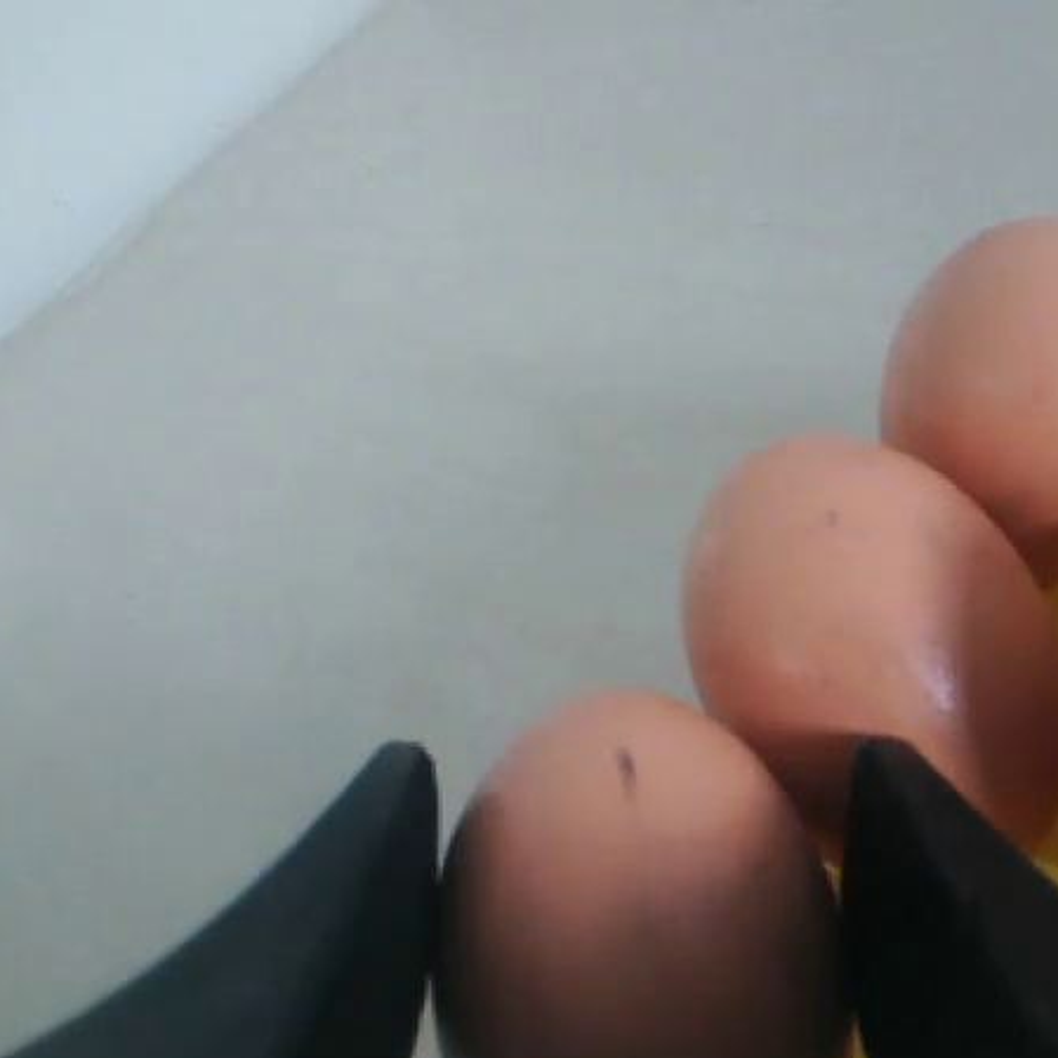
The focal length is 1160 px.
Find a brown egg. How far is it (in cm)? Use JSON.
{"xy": [635, 946], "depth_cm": 9.8}
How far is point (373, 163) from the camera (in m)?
0.539
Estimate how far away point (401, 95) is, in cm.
59.2
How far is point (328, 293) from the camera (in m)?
0.452
